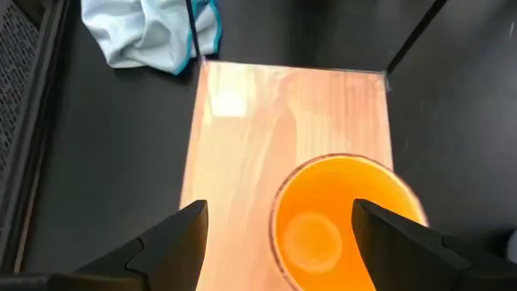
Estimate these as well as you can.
Input: How far must the fingertips go to be at the orange mug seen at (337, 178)?
[A] 4 inches
[B] 2 inches
Output: A
Input: What's the distance between the gripper's fingertips and the wooden board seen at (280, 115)?
[A] 8 inches
[B] 14 inches
[C] 5 inches
Output: A
